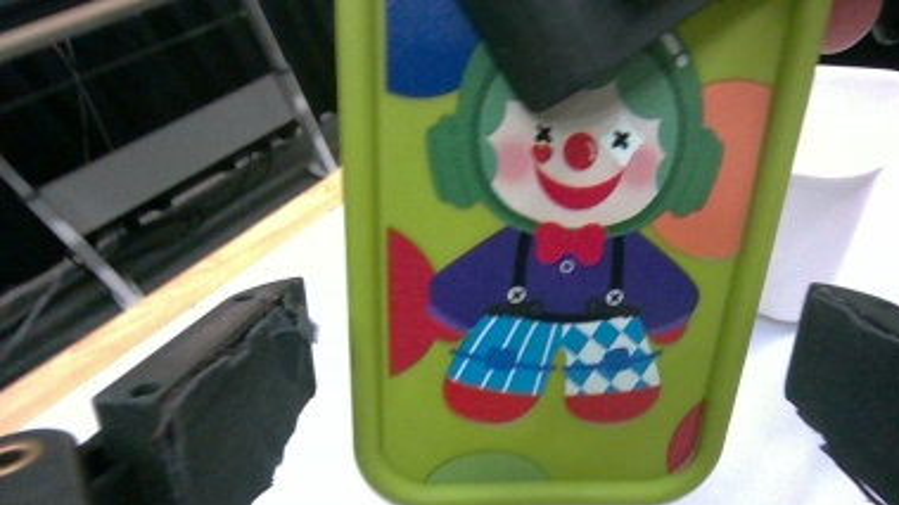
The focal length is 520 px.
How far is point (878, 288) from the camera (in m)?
0.270
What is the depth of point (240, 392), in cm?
8.7
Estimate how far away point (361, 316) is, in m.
0.091
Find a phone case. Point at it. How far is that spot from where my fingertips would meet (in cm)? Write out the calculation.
Where the fingertips would meet: pixel (547, 319), depth ≈ 11.4 cm
Phone case: pixel (560, 231), depth ≈ 7.7 cm
Forward = object depth − fingertip depth = 7.7 − 11.4 = -3.7 cm
Right of the fingertips ≈ -0.1 cm
Down from the fingertips ≈ -1.6 cm
Total distance = √(forward² + right² + down²) = √((-3.7)² + (-0.1)² + (-1.6)²) = 4.0 cm
